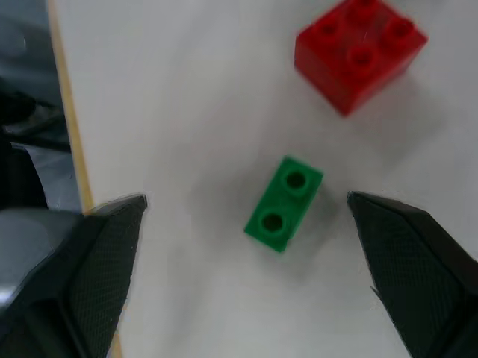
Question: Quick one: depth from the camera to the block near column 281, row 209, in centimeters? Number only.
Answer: 10.6

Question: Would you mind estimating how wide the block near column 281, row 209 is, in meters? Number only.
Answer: 0.016

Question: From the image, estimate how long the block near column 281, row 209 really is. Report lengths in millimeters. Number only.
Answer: 32

